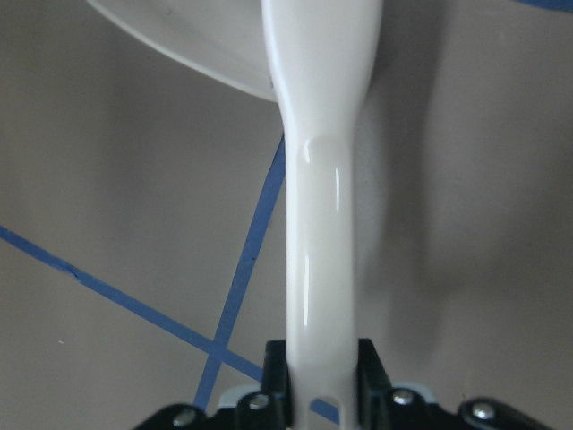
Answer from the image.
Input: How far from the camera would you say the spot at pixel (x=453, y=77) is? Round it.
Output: 19 centimetres
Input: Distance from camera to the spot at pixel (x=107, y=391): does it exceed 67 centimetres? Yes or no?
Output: No
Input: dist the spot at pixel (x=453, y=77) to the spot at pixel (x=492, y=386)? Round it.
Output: 15 centimetres
